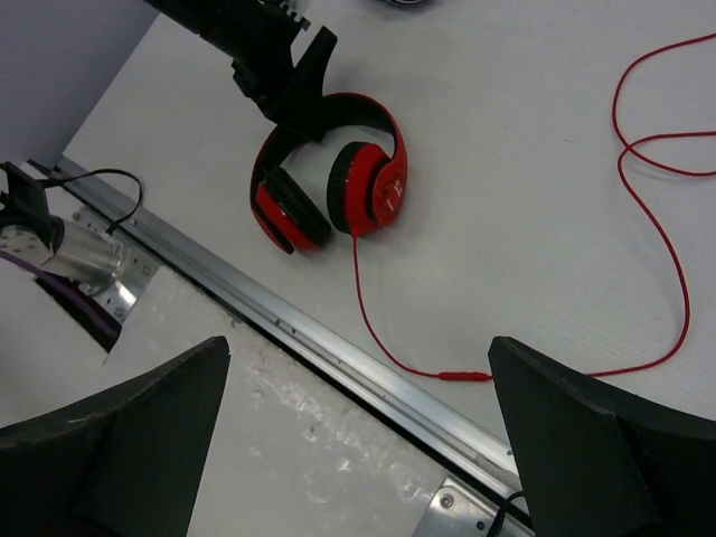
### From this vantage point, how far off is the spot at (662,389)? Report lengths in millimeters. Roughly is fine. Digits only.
328

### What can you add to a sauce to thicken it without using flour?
Cornstarch mixed with cold water

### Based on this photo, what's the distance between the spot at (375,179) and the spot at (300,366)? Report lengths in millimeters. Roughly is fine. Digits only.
195

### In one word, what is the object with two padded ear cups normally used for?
Listening

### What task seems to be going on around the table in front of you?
Handling the red and black headphones

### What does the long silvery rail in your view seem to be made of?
Metal, probably aluminium

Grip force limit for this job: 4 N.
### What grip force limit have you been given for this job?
The grip force limit is 4 N.

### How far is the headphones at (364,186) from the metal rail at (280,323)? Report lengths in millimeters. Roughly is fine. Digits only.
175

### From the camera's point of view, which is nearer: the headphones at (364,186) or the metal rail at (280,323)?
headphones

